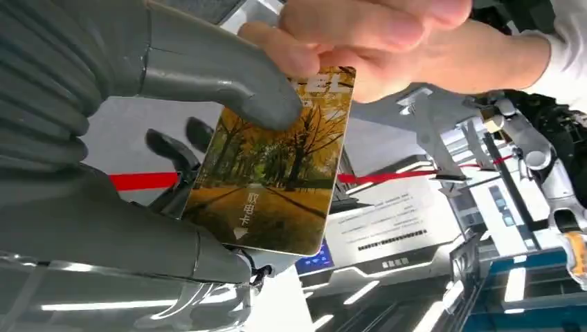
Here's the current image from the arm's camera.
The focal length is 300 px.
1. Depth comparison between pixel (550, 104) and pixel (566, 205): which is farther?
Pixel (550, 104)
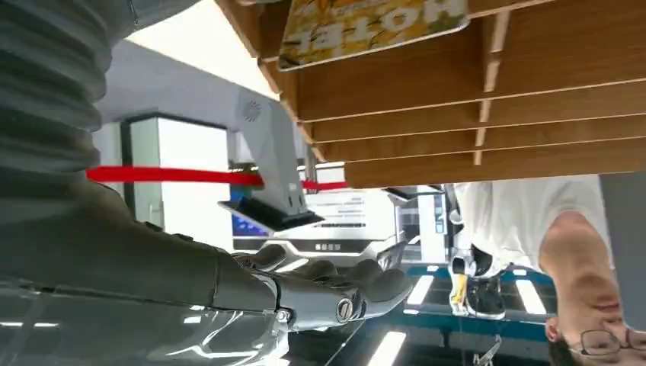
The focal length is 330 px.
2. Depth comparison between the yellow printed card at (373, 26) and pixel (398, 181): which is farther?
Pixel (398, 181)
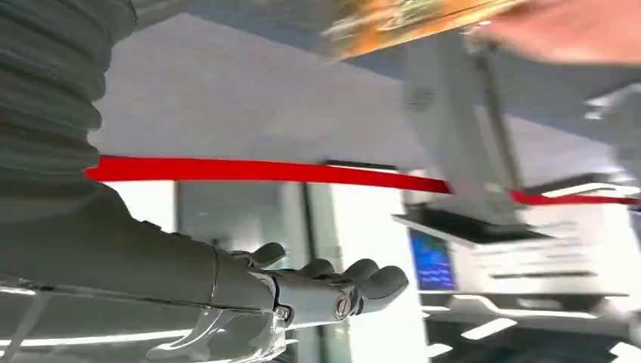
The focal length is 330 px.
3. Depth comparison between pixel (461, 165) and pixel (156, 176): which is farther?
Pixel (461, 165)
